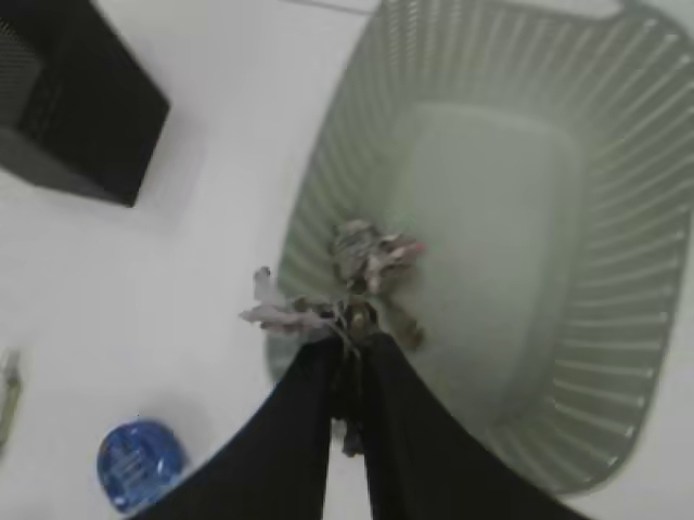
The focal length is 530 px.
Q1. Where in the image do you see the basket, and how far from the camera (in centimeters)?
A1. <607, 358>, 24.0 centimetres

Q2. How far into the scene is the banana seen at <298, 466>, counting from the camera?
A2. I don't see any banana in this image.

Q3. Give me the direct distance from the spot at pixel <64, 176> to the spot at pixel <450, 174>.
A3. Around 21.1 centimetres.

